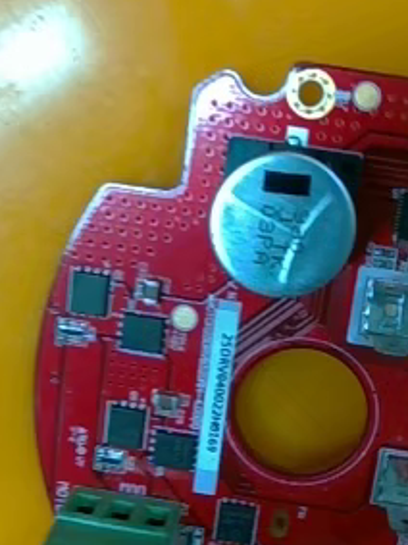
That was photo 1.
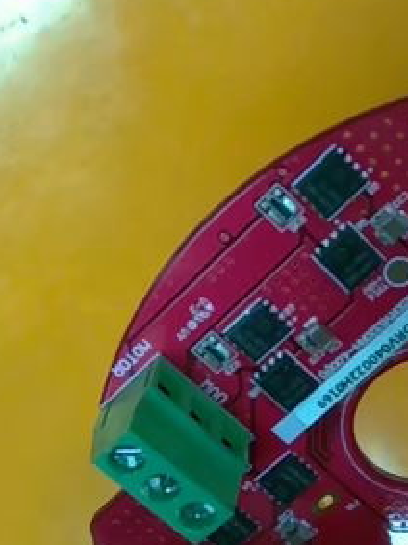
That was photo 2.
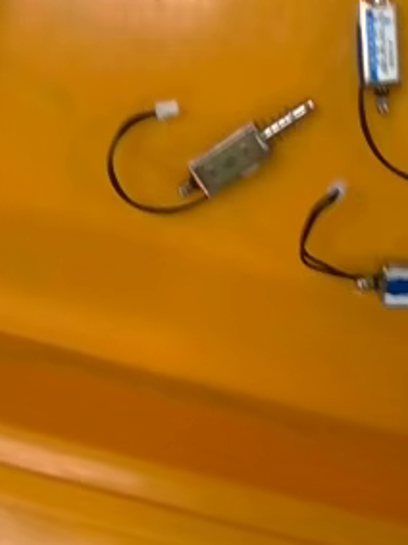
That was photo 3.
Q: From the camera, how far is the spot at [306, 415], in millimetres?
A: The spot at [306, 415] sits about 316 mm away.
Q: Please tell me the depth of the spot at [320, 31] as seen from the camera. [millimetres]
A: The spot at [320, 31] sits about 281 mm away.
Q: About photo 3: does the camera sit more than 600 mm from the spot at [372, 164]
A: no
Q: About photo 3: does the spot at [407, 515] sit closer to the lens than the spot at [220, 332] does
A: yes
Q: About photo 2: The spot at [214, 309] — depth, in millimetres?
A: 114 mm.
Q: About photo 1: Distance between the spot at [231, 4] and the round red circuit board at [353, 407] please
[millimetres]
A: I'd say 58 mm.
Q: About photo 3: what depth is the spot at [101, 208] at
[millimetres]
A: It's about 307 mm away.
